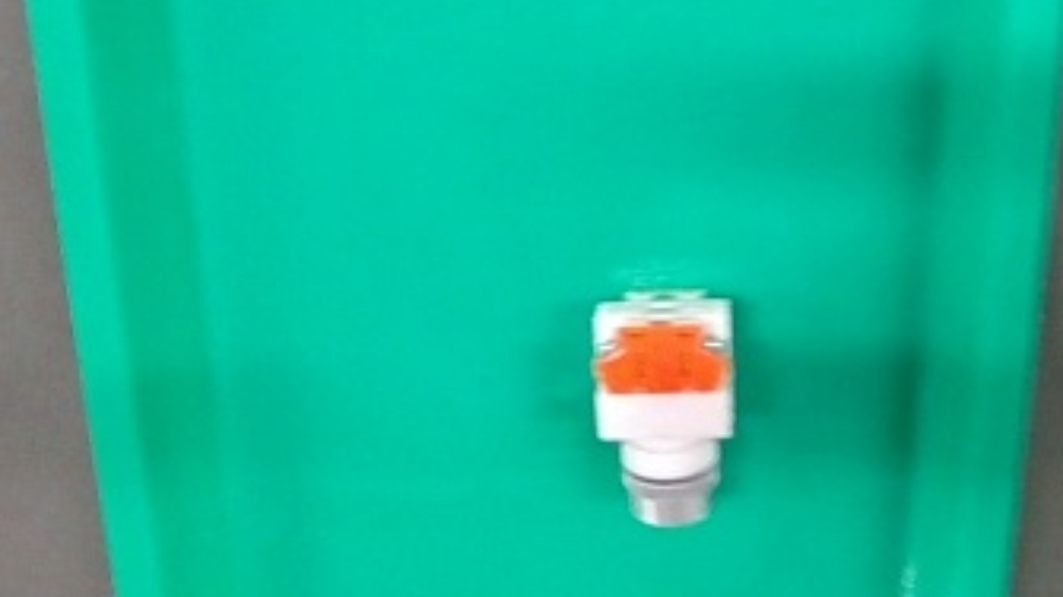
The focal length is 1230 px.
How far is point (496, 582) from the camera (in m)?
0.390
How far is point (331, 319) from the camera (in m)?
0.364
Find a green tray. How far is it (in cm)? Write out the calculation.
Position in the image: (414, 77)
Endpoints: (78, 336), (1033, 356)
Span in the image = √((1033 − 78)² + (356 − 336)²) = 955 px
Physical span ≈ 26.2 cm
Depth = focal length × physical span / span in the image = 1230 × 26.2 / 955 = 33.7 cm
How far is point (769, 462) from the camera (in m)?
0.375
